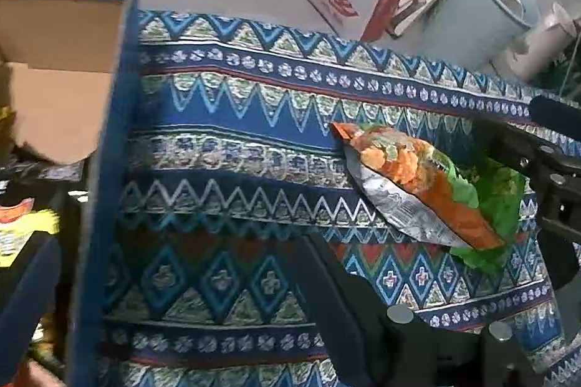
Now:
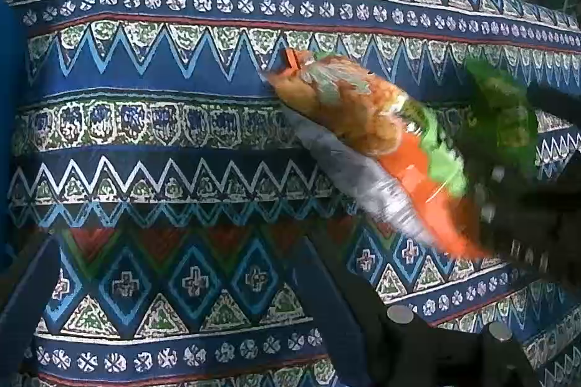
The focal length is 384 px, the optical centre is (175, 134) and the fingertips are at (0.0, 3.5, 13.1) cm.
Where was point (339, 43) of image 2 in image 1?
[379, 112]
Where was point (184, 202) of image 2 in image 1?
[267, 221]
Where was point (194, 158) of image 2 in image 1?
[275, 188]
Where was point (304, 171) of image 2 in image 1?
[350, 206]
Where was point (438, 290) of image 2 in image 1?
[441, 309]
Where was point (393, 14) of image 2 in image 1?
[420, 93]
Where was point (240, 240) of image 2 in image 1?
[300, 253]
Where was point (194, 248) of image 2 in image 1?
[272, 256]
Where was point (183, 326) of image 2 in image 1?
[259, 318]
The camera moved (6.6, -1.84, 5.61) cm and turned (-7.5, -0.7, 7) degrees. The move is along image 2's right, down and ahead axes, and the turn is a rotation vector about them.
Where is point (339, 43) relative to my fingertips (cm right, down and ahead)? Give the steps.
Same point in image 1: (379, 112)
Lens distortion: too large to triangulate
Depth ≈ 23.9 cm
Right of the camera ≈ 11.2 cm
Down from the camera ≈ -6.2 cm
From the fingertips = (right, down, depth) - fingertips = (11.2, -6.2, 23.9) - (0.0, 3.5, 13.1) = (11.2, -9.7, 10.8) cm
If I closed now, would that point be between the fingertips? no
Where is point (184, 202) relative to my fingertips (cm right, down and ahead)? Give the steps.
Same point in image 1: (267, 221)
Lens distortion: small
With the camera's turn undone = (267, 221) rotated by (7.5, 0.7, -7) degrees = (277, 158)
Parallax in x = 277 - 184 = 93 px
Pixels from centre = 277 - 175 = 102 px
Depth = (focal length × move right - pixels from centre × move ahead) / parallax = (384 × 6.6 - 102 × 5.61) / 93 = (2534.4 - 572.22) / 93 = 1962.18 / 93 = 21.1 cm
Right of the camera = (x - centre x) × depth / focal length = (184 - 175) × 21.1 / 384 = 0.5 cm
Down from the camera = (y - centre y) × depth / focal length = (202 - 134) × 21.1 / 384 = 3.7 cm
From the fingertips = (right, down, depth) - fingertips = (0.5, 3.7, 21.1) - (0.0, 3.5, 13.1) = (0.5, 0.2, 8.0) cm
If I closed now, would that point be between the fingertips? no
